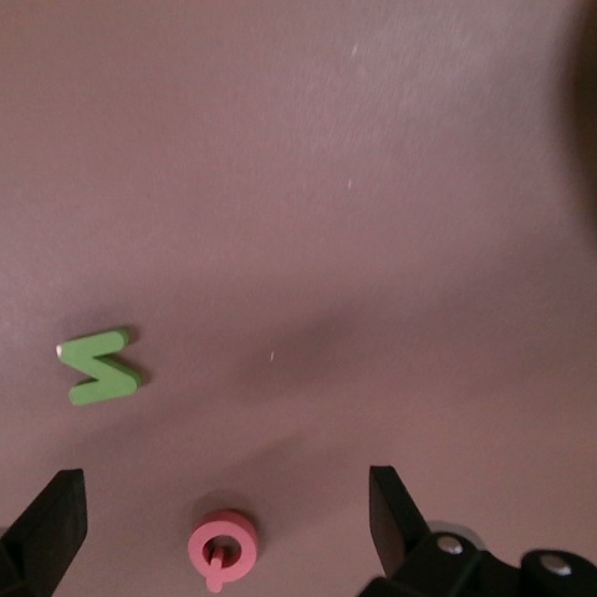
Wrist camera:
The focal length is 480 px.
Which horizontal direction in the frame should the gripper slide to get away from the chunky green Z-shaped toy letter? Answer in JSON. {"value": "right"}
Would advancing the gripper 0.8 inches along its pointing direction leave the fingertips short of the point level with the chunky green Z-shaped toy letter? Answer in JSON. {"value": true}
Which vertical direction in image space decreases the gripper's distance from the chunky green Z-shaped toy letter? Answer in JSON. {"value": "up"}
